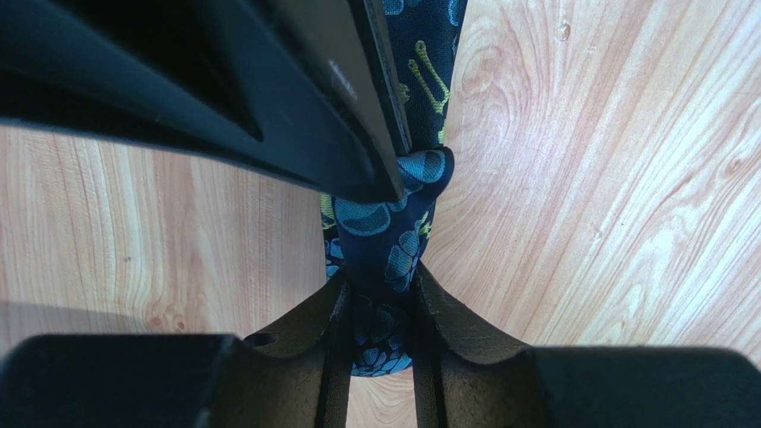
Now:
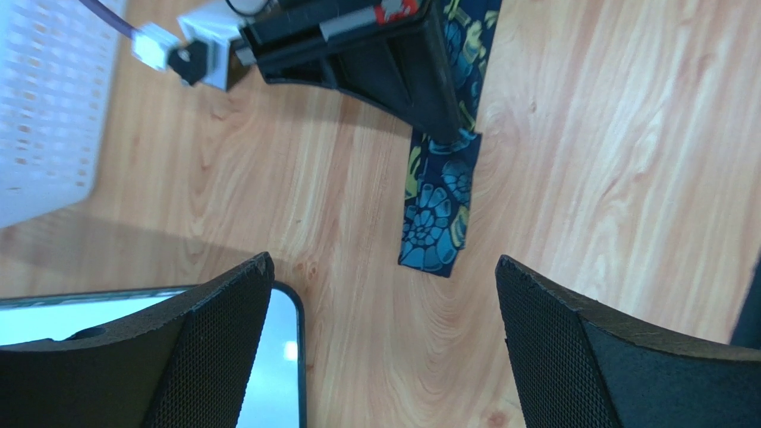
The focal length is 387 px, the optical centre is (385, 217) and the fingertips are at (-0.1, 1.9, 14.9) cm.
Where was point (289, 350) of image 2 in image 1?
out of view
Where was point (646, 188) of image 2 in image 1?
[741, 184]
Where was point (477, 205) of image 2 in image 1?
[445, 222]
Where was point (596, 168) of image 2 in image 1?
[662, 155]
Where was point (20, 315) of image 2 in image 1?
out of view
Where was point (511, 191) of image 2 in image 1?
[506, 199]
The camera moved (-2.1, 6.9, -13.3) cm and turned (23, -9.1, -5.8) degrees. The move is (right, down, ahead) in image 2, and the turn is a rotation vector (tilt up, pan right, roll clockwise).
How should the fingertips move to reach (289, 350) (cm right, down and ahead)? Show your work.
In image 1: out of view, so can't triangulate
Estimated depth: about 26.9 cm
Right of the camera = (x - centre x) * depth / focal length = (289 - 385) * 26.9 / 387 = -6.7 cm
Down from the camera = (y - centre y) * depth / focal length = (350 - 217) * 26.9 / 387 = 9.2 cm
From the fingertips = (right, down, depth) - fingertips = (-6.7, 9.2, 26.9) - (-0.1, 1.9, 14.9) = (-6.6, 7.3, 12.0) cm
Would closing now pinch that exact spot? no
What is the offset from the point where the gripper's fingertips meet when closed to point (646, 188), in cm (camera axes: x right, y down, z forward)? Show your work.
In image 1: (741, 184)
Lens distortion: small
With the camera's turn undone = (741, 184) rotated by (-23, 9.1, 5.8) degrees = (905, 405)
Parallax in x = 905 - 646 = 259 px
Pixels from centre = 905 - 385 = 520 px
Depth = (focal length * move right - pixels from centre * move ahead) / parallax = (387 * (-2.1) - 520 * (-13.3)) / 259 = (-812.7 - (-6916)) / 259 = 6103.3 / 259 = 23.6 cm
Right of the camera: about 16.1 cm
Down from the camera: about -1.8 cm
From the fingertips = (right, down, depth) - fingertips = (16.1, -1.8, 23.6) - (-0.1, 1.9, 14.9) = (16.2, -3.7, 8.7) cm
Would closing now pinch that exact spot? no
